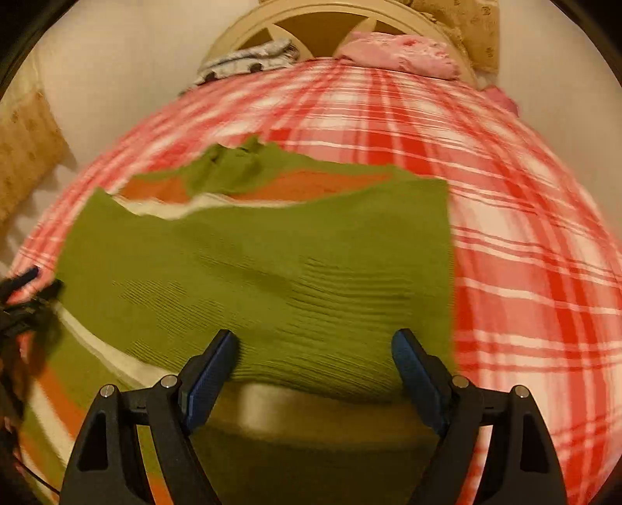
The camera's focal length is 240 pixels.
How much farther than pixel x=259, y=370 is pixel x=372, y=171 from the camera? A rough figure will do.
96 millimetres.
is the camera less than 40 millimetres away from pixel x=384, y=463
No.
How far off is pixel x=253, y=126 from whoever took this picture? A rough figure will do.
320 millimetres.
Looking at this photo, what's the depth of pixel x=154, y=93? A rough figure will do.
1224 millimetres.
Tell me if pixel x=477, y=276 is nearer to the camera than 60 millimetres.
No.
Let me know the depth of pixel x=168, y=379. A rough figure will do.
67 millimetres.
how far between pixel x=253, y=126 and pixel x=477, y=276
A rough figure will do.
358 millimetres.
